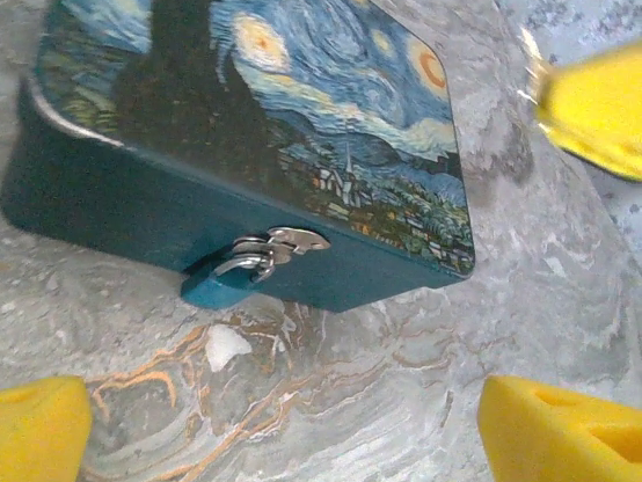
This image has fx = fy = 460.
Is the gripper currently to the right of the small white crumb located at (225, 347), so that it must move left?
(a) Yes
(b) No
(a) Yes
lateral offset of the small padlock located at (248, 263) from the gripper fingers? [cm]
left 1.0 cm
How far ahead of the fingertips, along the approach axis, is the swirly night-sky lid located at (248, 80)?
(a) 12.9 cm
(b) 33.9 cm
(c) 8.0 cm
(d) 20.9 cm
(c) 8.0 cm
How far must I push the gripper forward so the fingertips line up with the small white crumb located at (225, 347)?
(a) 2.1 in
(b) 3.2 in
(b) 3.2 in
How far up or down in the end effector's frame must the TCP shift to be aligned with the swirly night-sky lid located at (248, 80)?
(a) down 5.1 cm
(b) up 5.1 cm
(b) up 5.1 cm
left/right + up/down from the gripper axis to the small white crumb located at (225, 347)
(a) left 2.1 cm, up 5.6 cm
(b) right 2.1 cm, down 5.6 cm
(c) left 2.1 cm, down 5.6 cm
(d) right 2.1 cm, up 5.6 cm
(c) left 2.1 cm, down 5.6 cm
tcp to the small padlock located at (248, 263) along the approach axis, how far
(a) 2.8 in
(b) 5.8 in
(a) 2.8 in
